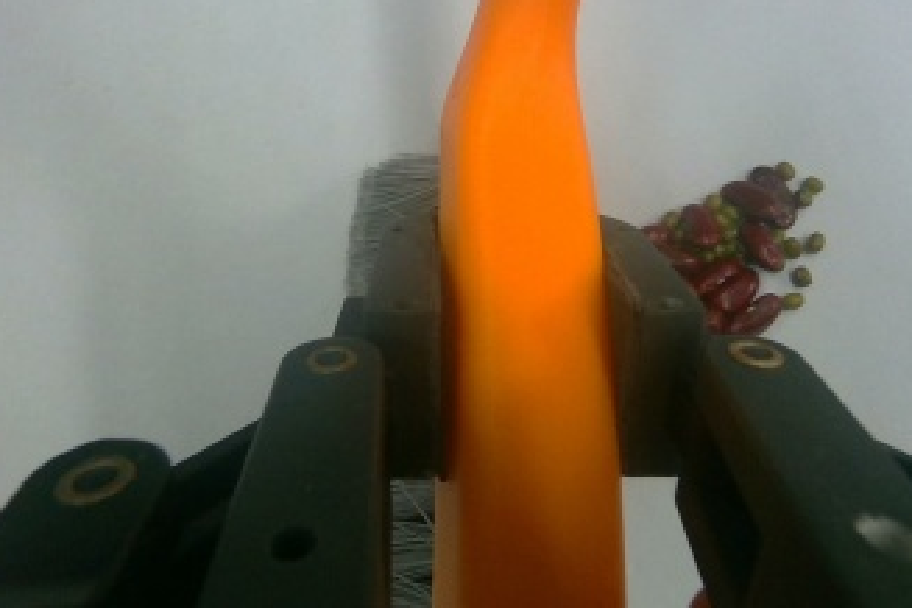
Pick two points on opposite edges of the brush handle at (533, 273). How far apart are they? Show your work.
Actual size ≈ 2.3 cm
Edges: (444, 273), (603, 273)
Apparent size = 603 - 444 = 159 px
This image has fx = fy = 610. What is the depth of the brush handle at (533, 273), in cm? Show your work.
Depth = focal length · actual size / apparent size = 610 · 2.3 / 159 = 8.8 cm
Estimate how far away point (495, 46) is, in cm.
9.8
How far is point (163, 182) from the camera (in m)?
0.150
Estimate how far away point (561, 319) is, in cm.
8.5
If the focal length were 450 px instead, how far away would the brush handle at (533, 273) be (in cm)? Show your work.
Depth = focal length · actual size / apparent size = 450 · 2.3 / 159 = 6.5 cm
